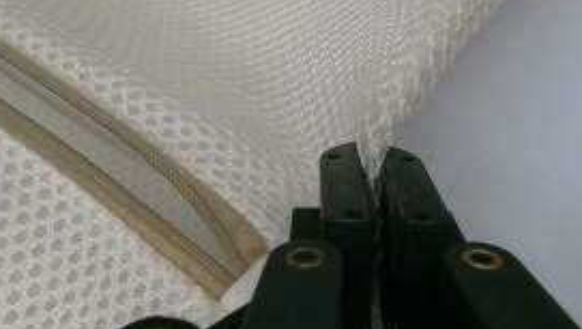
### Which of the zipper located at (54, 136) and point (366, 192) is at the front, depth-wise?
Point (366, 192).

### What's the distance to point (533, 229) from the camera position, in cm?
Around 14.3 cm.

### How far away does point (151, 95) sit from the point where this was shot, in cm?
Around 13.9 cm.

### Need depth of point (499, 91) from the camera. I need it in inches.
Around 6.6 in.

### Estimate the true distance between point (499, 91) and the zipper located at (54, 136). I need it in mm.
Around 150 mm.

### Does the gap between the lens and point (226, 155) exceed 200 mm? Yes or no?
No.

